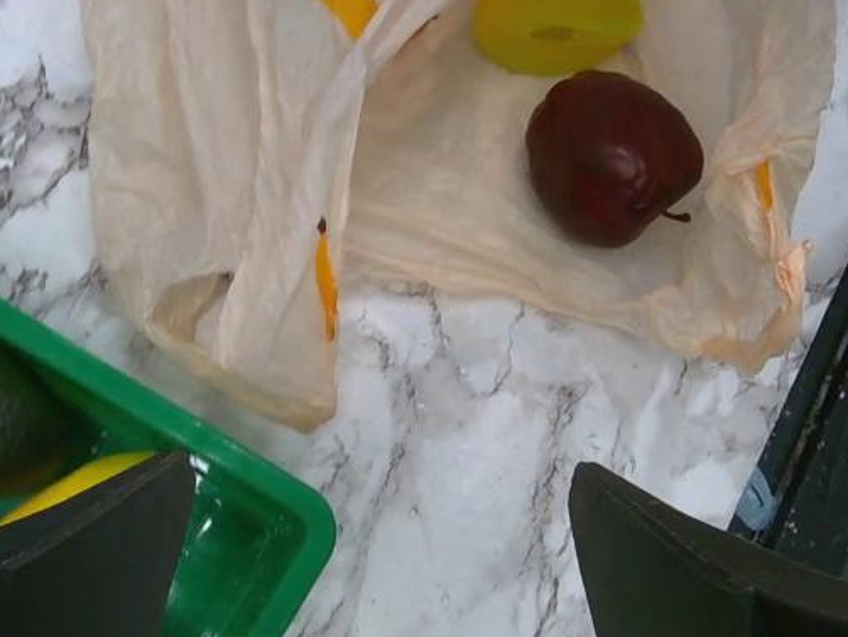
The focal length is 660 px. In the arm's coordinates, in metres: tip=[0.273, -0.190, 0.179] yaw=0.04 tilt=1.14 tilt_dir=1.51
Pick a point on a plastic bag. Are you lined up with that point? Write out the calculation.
Plastic bag: at (233, 117)
Going straight down, the gripper lands at: (327, 514)
Offset right in the picture ≈ -0.042 m
Offset up in the picture ≈ 0.150 m
Picture right, in the arm's axes = (cos(yaw), sin(yaw)) = (cos(0.04), sin(0.04)) = (0.999, 0.040)
Picture up, in the arm's axes = (-sin(yaw), cos(yaw)) = (-0.040, 0.999)
Move = offset right · picture right + offset up · picture up = -0.042 · (0.999, 0.040) + 0.150 · (-0.040, 0.999) = (-0.048, 0.148) m
Target = tip + move = (0.273, -0.190) + (-0.048, 0.148) = (0.225, -0.042) m
Length of the move = √((-0.048)² + 0.148²) = 0.156 m
Lined up (within 0.02 m)? 0.156 ≥ 0.02, so no
